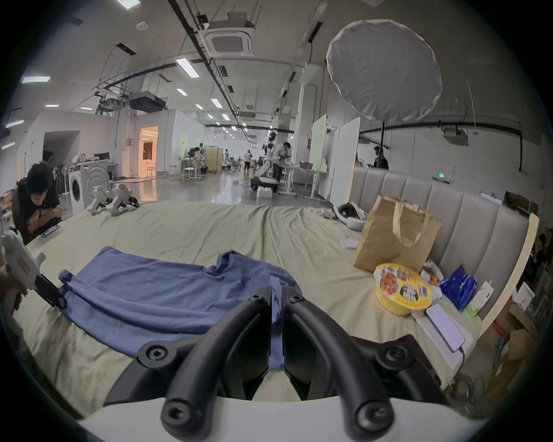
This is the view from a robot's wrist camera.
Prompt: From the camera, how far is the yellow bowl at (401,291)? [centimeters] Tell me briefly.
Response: That's 30 cm.

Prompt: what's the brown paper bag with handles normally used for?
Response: it's normally used for carrying shopping or other items.

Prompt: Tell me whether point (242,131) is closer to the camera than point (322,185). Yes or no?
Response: no

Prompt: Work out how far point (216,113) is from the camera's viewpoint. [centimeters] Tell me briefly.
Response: Point (216,113) sits about 616 cm away.

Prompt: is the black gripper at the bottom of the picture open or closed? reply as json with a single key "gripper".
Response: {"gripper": "closed"}

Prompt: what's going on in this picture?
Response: a black gripper is over a bed with a blue garment laid out on a pale green sheet, with a paper bag and a yellow tub off to the right, in a big workshop-like room.

